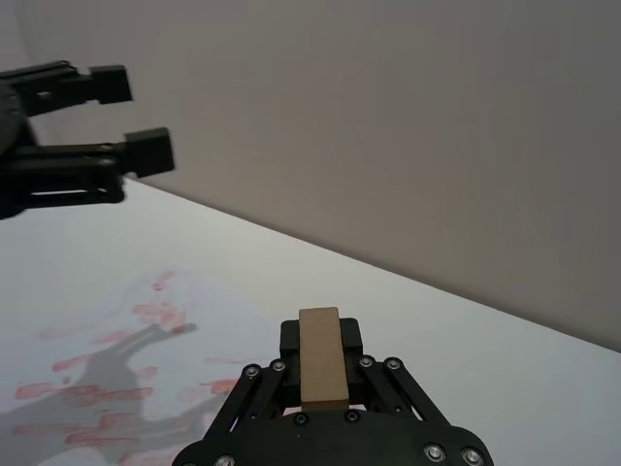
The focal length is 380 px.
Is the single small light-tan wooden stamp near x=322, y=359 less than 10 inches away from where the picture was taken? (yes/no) yes
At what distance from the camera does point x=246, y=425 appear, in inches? It's 4.3 inches away.
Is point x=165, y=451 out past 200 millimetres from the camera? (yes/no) yes
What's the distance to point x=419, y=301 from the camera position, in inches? Its depth is about 15.1 inches.
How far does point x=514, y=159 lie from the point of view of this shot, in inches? Close to 12.3 inches.
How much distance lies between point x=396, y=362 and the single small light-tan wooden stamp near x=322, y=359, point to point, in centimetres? That's roughly 2.7 centimetres.
